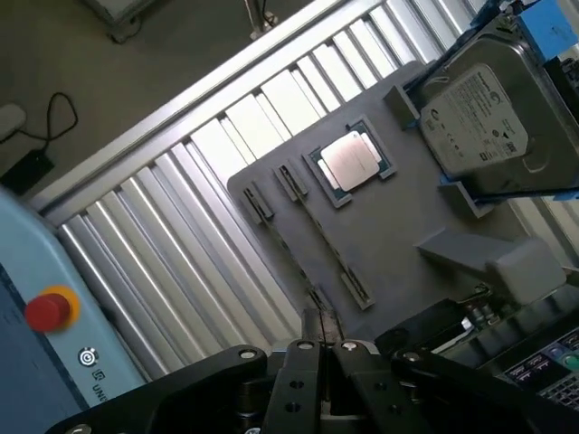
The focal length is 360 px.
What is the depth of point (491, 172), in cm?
24.8
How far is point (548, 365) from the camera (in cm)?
29.1
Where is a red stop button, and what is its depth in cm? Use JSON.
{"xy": [47, 310], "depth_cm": 27.9}
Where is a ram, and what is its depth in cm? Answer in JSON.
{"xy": [332, 243], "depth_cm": 31.9}
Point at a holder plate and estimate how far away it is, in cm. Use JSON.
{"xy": [398, 226], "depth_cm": 32.1}
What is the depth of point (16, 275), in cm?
29.8
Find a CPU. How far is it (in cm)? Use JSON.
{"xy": [353, 161], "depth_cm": 30.6}
